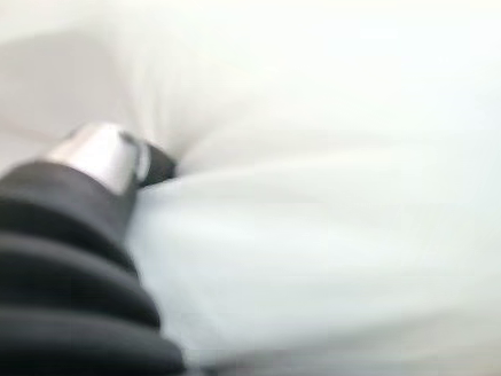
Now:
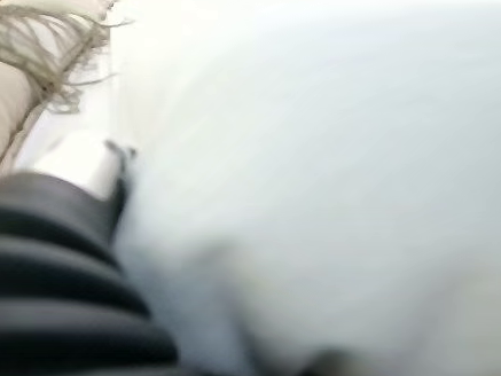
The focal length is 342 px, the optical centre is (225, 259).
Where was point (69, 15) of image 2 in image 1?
out of view
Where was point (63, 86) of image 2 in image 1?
out of view
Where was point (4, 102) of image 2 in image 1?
out of view
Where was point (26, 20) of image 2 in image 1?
out of view
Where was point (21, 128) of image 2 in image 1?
out of view
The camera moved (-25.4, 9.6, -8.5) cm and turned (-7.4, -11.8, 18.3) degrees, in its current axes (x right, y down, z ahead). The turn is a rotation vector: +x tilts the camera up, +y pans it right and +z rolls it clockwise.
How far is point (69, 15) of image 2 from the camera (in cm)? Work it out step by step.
In image 1: out of view, so can't triangulate
Depth ≈ 97.0 cm
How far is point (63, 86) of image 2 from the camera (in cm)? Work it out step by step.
In image 1: out of view, so can't triangulate
Depth ≈ 81.9 cm
